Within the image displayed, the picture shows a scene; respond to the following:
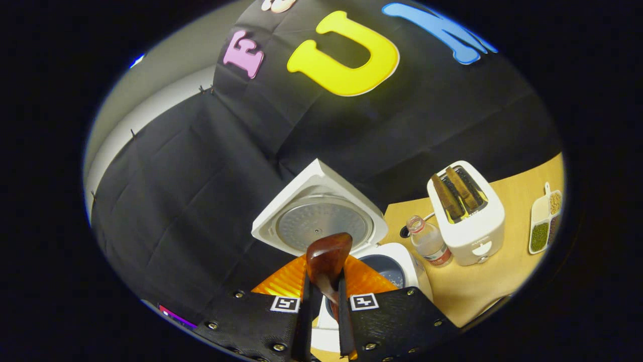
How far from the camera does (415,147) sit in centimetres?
42.1

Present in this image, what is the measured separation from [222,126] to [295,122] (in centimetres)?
43.1

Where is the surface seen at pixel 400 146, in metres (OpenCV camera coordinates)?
(0.241, -0.131, 0.447)

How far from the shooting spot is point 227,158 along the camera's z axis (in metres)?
0.748

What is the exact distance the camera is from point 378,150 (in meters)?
0.498

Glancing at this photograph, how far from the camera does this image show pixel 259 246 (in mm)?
925

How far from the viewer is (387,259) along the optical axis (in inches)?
10.80

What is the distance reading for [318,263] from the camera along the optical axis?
85mm

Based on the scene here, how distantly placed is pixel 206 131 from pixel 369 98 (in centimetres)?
88.3

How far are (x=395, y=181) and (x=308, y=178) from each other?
439 mm

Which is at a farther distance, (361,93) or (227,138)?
(227,138)

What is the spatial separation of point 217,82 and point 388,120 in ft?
2.915

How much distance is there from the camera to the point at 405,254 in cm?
24.7

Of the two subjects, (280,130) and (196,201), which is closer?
(280,130)

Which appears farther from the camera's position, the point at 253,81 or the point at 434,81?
the point at 253,81

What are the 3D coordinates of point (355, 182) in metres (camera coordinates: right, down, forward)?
(0.131, -0.008, 0.638)

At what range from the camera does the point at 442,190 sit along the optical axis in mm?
259

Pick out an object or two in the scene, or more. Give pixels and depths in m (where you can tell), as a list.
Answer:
- clear bottle [427,242]
- wooden spoon [328,259]: 0.085 m
- toaster [469,221]
- rice cooker [402,275]
- white divided dish [545,221]
- table [467,289]
